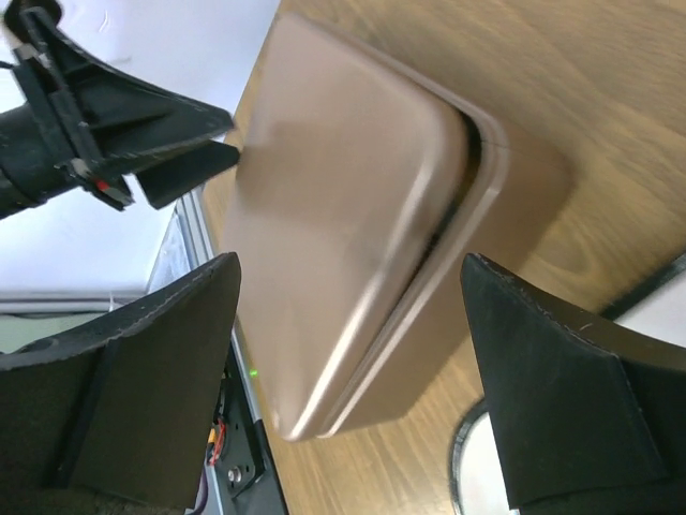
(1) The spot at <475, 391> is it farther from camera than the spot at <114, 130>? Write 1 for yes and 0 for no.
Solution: 0
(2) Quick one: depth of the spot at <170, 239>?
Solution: 0.598 m.
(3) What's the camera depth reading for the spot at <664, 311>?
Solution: 0.141 m.
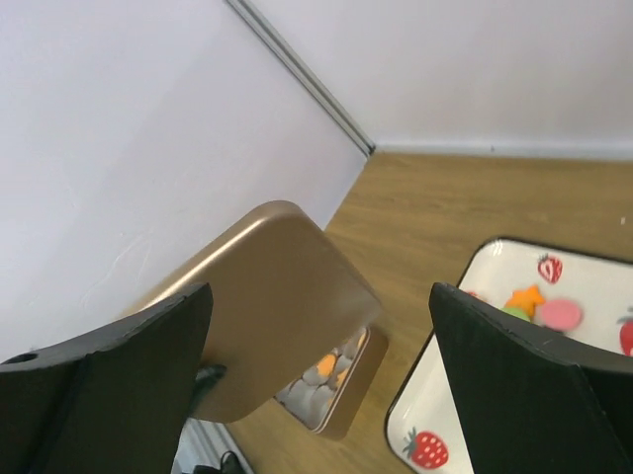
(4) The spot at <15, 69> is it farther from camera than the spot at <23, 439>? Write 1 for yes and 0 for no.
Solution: 1
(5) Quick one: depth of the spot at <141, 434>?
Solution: 0.097 m.
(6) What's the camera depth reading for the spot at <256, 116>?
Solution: 0.835 m.
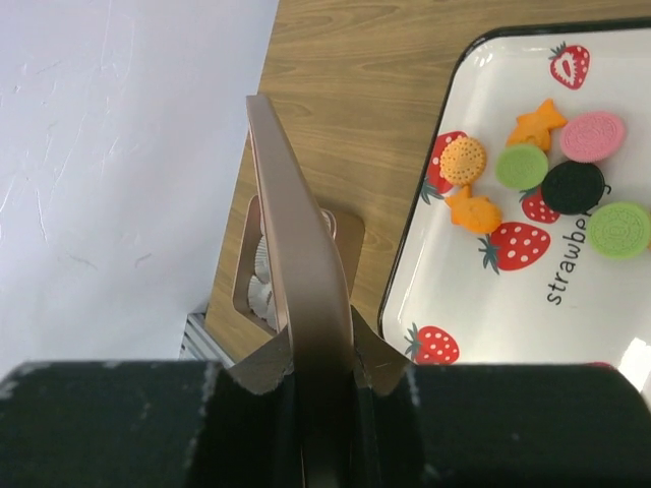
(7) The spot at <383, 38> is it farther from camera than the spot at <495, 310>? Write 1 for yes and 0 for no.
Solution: 1
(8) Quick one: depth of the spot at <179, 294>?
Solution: 0.807 m.
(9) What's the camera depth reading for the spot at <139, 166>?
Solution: 0.675 m.
